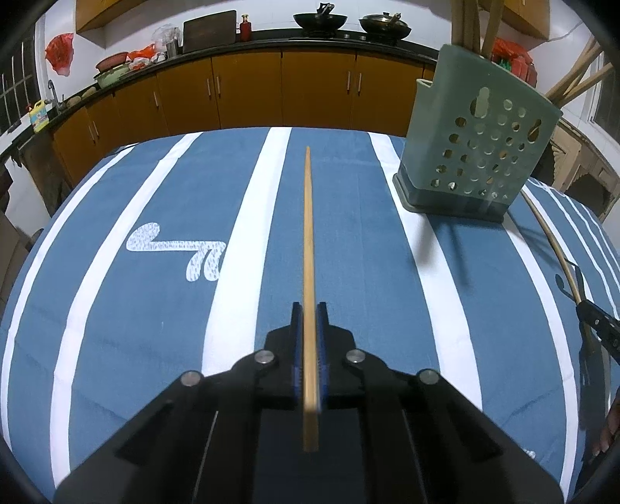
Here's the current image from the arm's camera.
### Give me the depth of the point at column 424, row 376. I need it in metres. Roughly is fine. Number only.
0.07

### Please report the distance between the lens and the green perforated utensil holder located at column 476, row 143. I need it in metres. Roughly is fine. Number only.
0.13

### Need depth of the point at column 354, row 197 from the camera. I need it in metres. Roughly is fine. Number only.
0.20

